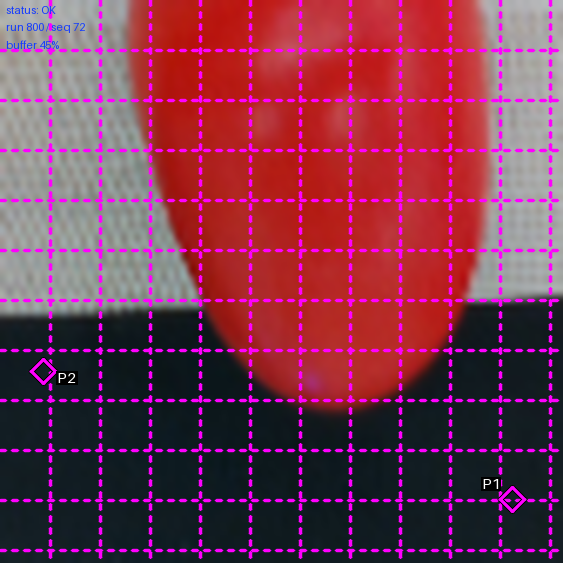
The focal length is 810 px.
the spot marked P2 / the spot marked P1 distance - 9 centimeters
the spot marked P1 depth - 16 centimeters
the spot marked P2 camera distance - 15 centimeters
